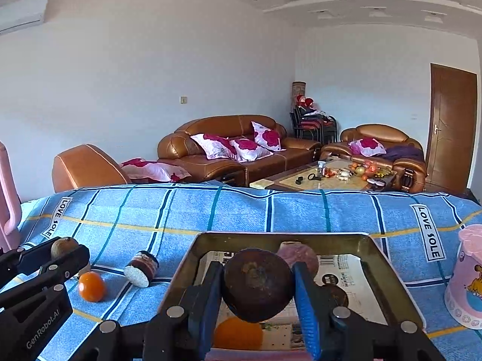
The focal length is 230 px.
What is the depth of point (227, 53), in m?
2.73
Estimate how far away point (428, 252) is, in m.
0.25
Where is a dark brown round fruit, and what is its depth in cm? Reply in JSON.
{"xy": [258, 287], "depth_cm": 10.0}
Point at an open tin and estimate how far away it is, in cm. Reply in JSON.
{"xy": [385, 272], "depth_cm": 20.0}
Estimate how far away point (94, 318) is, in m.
0.18
